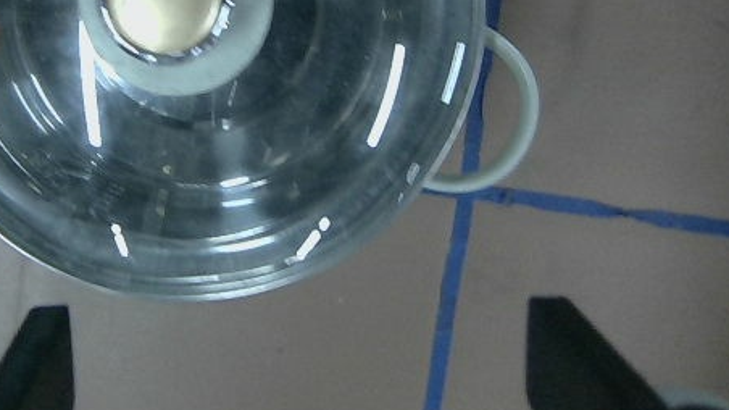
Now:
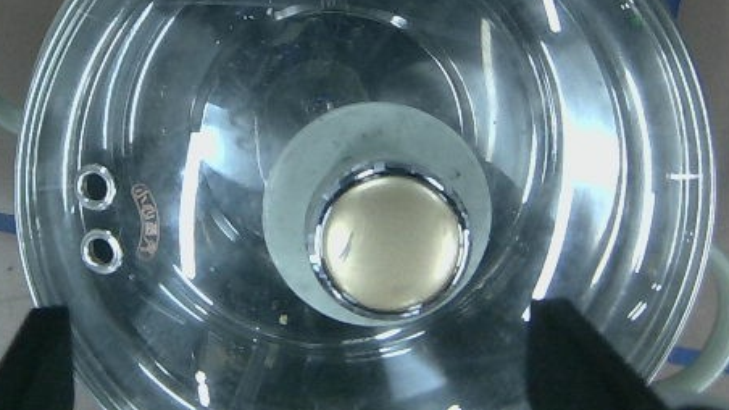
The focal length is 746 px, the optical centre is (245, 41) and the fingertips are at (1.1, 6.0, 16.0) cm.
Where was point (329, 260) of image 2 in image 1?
[112, 8]
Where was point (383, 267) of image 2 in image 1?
[156, 14]
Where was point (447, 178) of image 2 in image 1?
out of view
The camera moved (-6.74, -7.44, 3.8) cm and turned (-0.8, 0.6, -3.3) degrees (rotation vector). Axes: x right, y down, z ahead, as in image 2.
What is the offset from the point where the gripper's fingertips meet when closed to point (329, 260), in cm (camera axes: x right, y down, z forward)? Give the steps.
Match in image 1: (112, 8)
Lens distortion: small
With the camera's turn undone = (112, 8) rotated by (0.8, -0.6, 3.3) degrees = (106, -10)
Disparity in y = -10 - 260 = -270 px
Pixels from centre = -10 - 41 = -51 px
Depth = (focal length * move down - pixels from centre * move ahead) / disparity = (746 * (-7.44) - (-51) * 3.8) / (-270) = (-5550.24 - (-193.8)) / (-270) = -5356.44 / (-270) = 19.8 cm
Right of the camera = (x - centre x) * depth / focal length = (329 - 245) * 19.8 / 746 = 2.2 cm
Down from the camera = (y - centre y) * depth / focal length = (260 - 41) * 19.8 / 746 = 5.8 cm
From the fingertips = (right, down, depth) - fingertips = (2.2, 5.8, 19.8) - (1.1, 6.0, 16.0) = (1.1, -0.2, 3.8) cm
Between the fingers? no
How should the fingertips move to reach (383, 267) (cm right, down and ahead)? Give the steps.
Match in image 1: (156, 14)
Lens distortion: small
With the camera's turn undone = (156, 14) rotated by (0.8, -0.6, 3.3) degrees = (150, -2)
Disparity in y = -2 - 267 = -269 px
Pixels from centre = -2 - 41 = -43 px
Depth = (focal length * move down - pixels from centre * move ahead) / disparity = (746 * (-7.44) - (-43) * 3.8) / (-269) = (-5550.24 - (-163.4)) / (-269) = -5386.84 / (-269) = 20.0 cm
Right of the camera = (x - centre x) * depth / focal length = (383 - 245) * 20.0 / 746 = 3.7 cm
Down from the camera = (y - centre y) * depth / focal length = (267 - 41) * 20.0 / 746 = 6.1 cm
From the fingertips = (right, down, depth) - fingertips = (3.7, 6.1, 20.0) - (1.1, 6.0, 16.0) = (2.6, 0.1, 4.0) cm
Between the fingers? no
